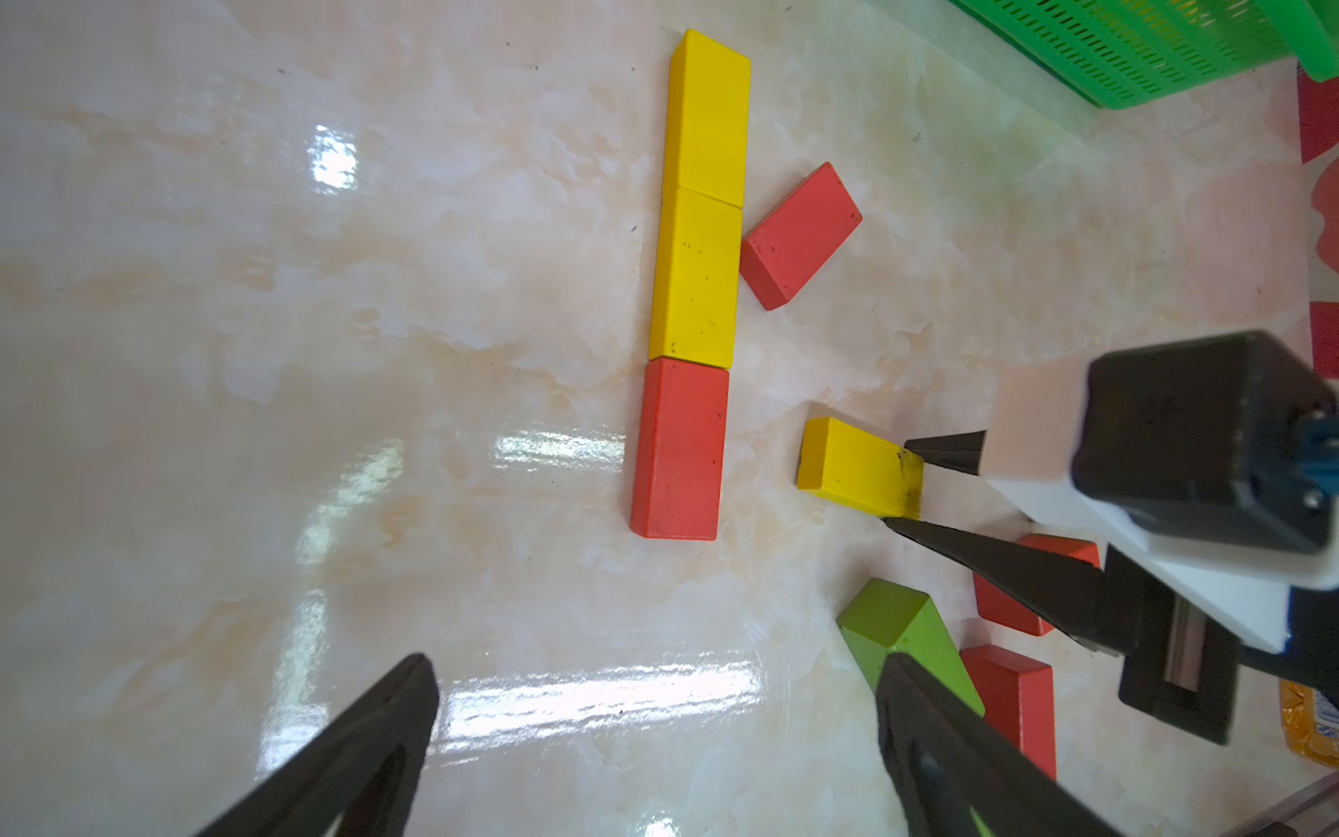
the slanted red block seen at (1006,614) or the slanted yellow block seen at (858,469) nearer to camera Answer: slanted yellow block
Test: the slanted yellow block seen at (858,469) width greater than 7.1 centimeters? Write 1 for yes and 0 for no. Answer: 0
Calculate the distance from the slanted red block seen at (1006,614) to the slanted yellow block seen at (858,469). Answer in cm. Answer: 12.2
